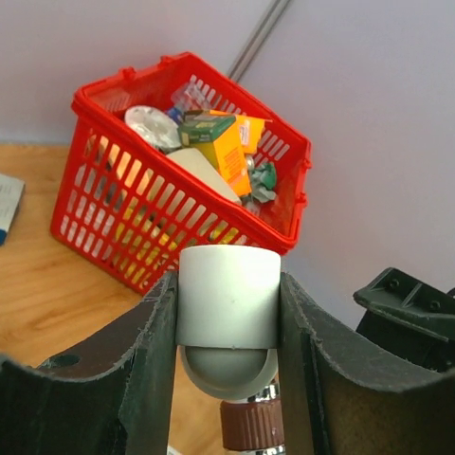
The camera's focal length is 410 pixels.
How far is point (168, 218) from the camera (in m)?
0.523
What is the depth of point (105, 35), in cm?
70.2
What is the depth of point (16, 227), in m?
0.585
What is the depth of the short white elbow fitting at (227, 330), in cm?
13.6
